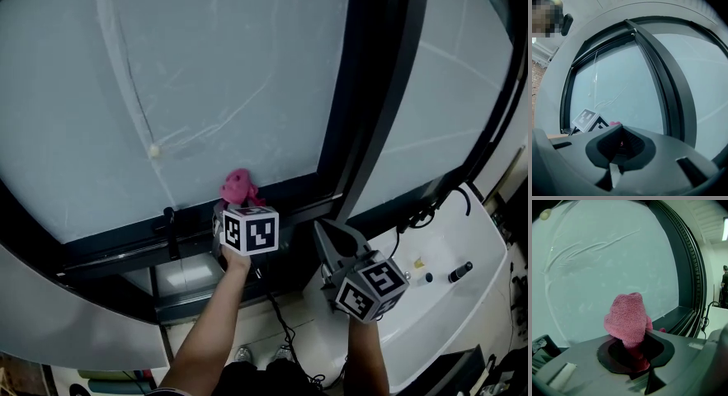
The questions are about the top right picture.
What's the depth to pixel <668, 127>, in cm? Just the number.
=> 20.0
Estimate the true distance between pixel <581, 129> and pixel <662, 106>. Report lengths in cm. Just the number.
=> 29.1
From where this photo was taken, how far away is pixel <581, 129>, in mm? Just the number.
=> 93
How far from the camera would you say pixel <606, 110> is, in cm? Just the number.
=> 32.1
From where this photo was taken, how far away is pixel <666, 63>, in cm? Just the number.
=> 21.3
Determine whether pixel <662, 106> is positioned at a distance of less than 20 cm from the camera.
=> no
